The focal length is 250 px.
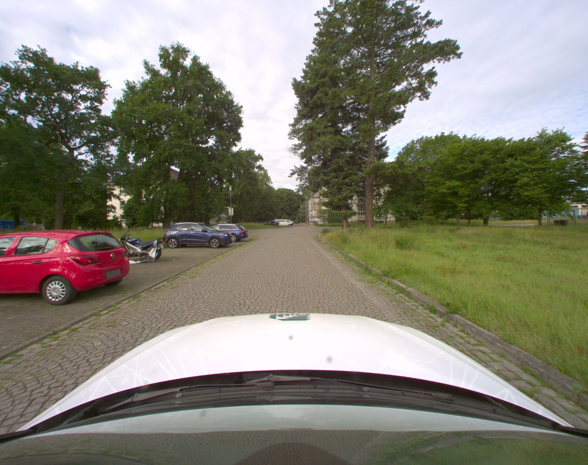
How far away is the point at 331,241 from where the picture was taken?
55.3ft

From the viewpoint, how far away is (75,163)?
26.0 m

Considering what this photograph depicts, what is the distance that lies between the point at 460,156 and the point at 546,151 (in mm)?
7543

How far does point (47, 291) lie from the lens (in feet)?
16.1

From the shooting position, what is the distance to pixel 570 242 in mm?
11752

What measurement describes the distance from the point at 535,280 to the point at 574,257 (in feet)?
15.5

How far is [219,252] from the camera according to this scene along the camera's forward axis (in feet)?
43.6

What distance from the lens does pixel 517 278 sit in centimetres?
575

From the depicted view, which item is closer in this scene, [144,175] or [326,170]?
[326,170]

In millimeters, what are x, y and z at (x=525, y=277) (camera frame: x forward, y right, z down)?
(6146, 5507, 1040)

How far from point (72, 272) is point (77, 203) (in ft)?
110

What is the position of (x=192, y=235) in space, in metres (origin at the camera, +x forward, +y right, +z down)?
(15.11, -6.28, 0.16)

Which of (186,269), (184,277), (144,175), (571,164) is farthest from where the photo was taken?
(144,175)

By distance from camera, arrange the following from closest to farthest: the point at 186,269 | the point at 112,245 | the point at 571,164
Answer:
the point at 112,245 → the point at 186,269 → the point at 571,164

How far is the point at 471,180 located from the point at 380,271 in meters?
31.4

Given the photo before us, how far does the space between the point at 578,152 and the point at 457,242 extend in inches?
814

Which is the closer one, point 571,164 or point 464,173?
point 571,164

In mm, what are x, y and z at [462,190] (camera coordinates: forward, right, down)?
(29341, 19606, -4829)

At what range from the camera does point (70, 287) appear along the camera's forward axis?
4.96m

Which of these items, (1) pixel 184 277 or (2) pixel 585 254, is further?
(2) pixel 585 254

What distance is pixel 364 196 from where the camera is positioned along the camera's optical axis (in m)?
32.1

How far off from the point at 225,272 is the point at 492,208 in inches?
1329

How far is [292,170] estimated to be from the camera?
31.7 m
